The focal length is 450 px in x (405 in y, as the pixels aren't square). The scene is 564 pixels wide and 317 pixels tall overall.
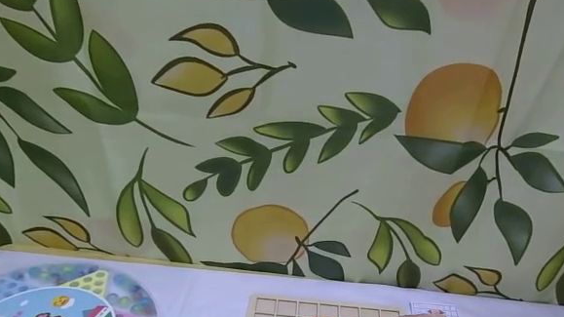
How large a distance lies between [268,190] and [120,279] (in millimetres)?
254

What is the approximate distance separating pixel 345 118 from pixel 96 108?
286 millimetres

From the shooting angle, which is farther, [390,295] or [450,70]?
[390,295]

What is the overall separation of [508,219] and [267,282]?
35.2 cm

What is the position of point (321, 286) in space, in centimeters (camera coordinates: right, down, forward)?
(5.9, 21.2, 65.1)

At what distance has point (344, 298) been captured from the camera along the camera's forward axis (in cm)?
62.8

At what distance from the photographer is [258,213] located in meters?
0.621

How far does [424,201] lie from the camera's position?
56.4 cm

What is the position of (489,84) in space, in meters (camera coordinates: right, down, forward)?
(0.214, -0.084, 0.470)

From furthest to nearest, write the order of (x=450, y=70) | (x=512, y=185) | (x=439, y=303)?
(x=439, y=303) → (x=512, y=185) → (x=450, y=70)

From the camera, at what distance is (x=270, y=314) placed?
0.591m

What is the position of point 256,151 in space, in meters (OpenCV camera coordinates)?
(-0.030, -0.008, 0.565)

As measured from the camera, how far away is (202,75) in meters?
0.515

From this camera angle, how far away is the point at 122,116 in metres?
0.555

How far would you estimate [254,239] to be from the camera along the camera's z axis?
64.6 cm

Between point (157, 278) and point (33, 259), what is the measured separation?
18.4 centimetres

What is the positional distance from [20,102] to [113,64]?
0.467ft

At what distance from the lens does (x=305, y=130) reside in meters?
0.543

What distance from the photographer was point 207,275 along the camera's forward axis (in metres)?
0.660

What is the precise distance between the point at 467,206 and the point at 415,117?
0.531 feet

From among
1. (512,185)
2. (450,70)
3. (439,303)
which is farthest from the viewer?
(439,303)

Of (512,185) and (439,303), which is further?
(439,303)
